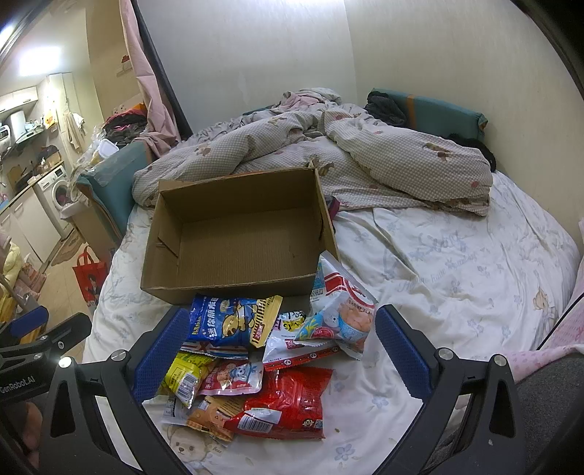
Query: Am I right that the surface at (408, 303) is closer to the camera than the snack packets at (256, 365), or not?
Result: No.
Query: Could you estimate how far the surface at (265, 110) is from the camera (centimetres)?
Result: 130.3cm.
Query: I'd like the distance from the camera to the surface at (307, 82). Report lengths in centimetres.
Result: 142.3cm.
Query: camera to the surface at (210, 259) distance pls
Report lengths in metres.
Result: 0.401m.
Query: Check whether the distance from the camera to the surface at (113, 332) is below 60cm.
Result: Yes.
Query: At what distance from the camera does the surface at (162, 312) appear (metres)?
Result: 0.342m.
